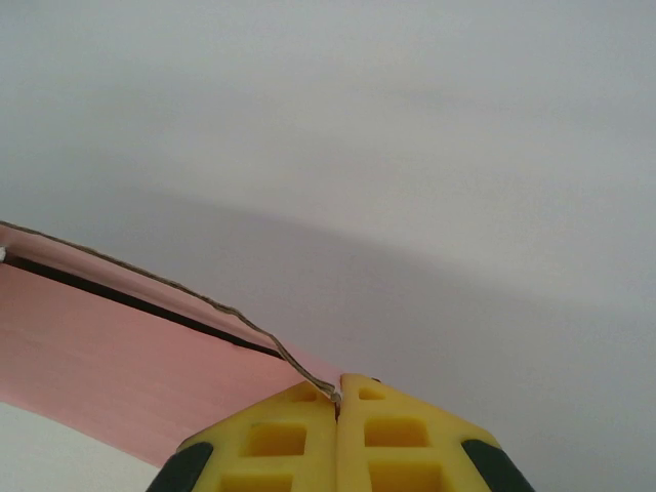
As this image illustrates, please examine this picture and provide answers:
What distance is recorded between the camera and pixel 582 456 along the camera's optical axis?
0.179 meters

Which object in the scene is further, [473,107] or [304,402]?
[473,107]

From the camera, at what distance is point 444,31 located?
0.363m

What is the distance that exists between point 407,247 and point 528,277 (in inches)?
2.77

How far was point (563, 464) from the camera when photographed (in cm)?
17.8

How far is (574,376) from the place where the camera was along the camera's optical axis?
0.647 feet

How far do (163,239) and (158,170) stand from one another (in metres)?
0.066

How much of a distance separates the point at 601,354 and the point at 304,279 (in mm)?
162

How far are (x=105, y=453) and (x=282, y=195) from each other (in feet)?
0.586

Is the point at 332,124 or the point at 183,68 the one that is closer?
the point at 332,124

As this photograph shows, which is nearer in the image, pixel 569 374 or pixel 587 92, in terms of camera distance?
pixel 569 374

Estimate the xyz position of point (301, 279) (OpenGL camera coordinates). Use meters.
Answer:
(-0.017, -0.020, -0.241)

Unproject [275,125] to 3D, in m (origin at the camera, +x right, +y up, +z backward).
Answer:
(-0.044, 0.095, -0.317)

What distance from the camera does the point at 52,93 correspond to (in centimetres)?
37.1

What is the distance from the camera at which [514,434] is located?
0.611 ft

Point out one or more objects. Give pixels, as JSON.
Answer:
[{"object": "pink panel", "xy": [113, 374]}]

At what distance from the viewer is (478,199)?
26.0 cm

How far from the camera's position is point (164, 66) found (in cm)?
37.7
